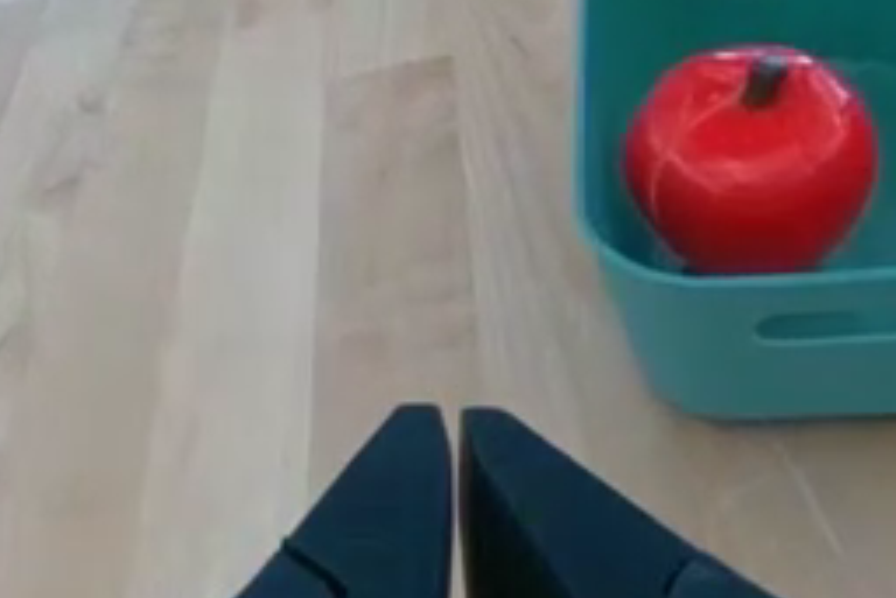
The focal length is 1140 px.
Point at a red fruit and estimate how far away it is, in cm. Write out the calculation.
Pixel: (747, 166)
Edges: (621, 159), (876, 159)
Span in pixels = 876 − 621 = 255 px
Physical span ≈ 5.6 cm
Depth = focal length × physical span / span in pixels = 1140 × 5.6 / 255 = 25.0 cm
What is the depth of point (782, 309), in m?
0.228
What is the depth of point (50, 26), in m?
0.502
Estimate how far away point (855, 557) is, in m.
0.235
